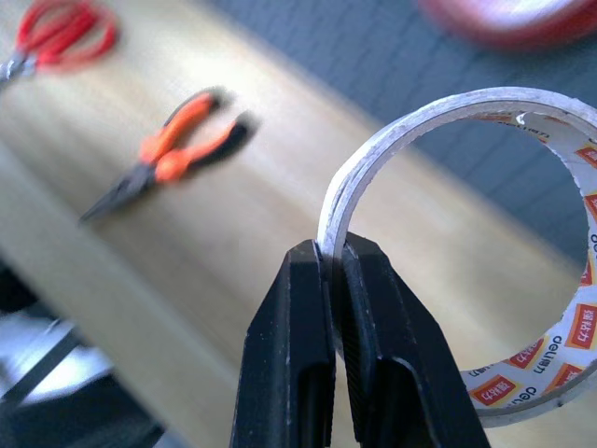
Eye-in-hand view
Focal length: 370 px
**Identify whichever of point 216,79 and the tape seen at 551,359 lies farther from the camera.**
Point 216,79.

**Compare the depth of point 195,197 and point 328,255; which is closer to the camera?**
Point 328,255.

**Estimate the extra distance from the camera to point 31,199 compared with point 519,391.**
8.0 inches.

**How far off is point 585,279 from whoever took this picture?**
4.5 inches.

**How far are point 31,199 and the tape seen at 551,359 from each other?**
14.2 inches.

